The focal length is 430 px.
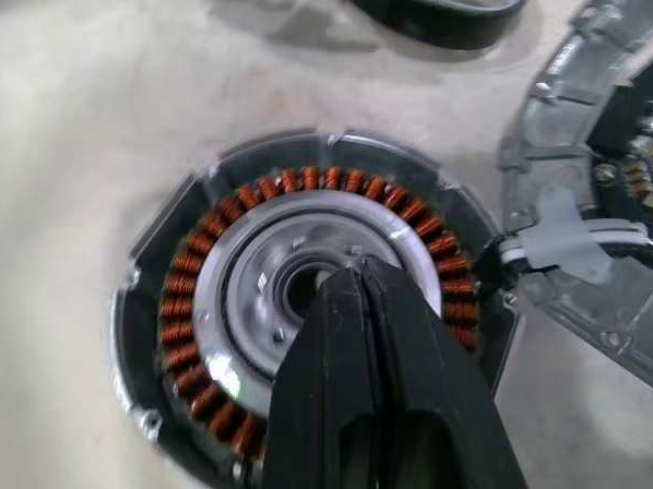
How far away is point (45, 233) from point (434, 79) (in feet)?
0.489

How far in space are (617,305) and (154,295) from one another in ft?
0.330

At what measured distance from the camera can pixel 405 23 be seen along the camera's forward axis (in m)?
0.157

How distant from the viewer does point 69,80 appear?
0.158 metres

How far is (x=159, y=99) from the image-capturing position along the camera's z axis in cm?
15.5

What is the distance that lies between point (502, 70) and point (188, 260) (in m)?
0.143

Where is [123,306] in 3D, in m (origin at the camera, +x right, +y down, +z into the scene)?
(-0.046, 0.014, 0.097)

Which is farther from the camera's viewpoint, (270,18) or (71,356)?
(270,18)

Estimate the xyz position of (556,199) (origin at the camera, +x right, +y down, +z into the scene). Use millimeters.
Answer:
(51, -10, 95)

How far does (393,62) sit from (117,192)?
0.116 m

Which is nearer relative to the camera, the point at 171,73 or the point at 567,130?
the point at 567,130

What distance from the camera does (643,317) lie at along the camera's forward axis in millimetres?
79

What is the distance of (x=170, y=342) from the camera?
0.098 meters

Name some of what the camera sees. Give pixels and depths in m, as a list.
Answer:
- motor housing (196, 309): 0.100 m

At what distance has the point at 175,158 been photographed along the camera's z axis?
0.145 meters

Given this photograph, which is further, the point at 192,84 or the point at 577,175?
the point at 192,84

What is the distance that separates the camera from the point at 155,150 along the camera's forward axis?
146 mm

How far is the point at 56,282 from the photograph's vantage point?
0.125 m
